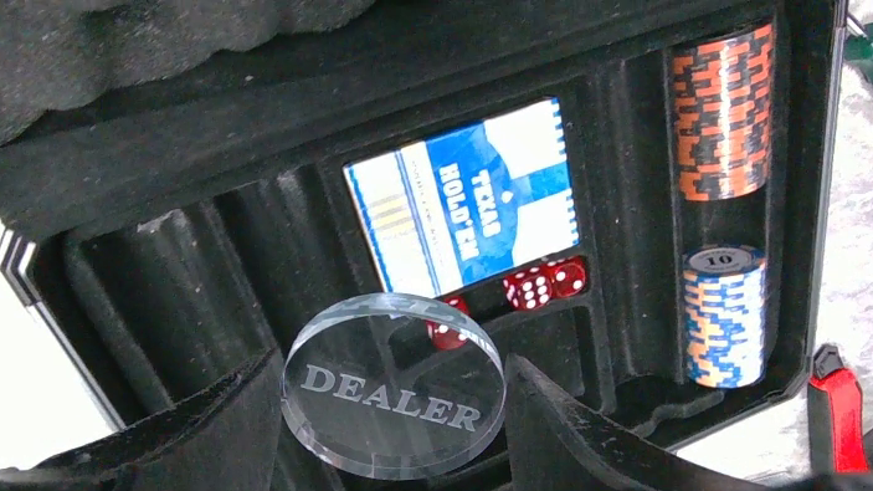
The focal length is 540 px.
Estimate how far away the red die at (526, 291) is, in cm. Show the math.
Real size ≈ 2.1 cm
Edges: (507, 298), (549, 283)
Apparent size = √((549 − 507)² + (298 − 283)²) = 45 px
Depth = focal length × real size ÷ apparent size = 540 × 2.1 ÷ 45 = 25.2 cm
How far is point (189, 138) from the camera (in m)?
0.15
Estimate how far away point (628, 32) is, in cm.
18.6
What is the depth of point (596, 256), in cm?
25.1
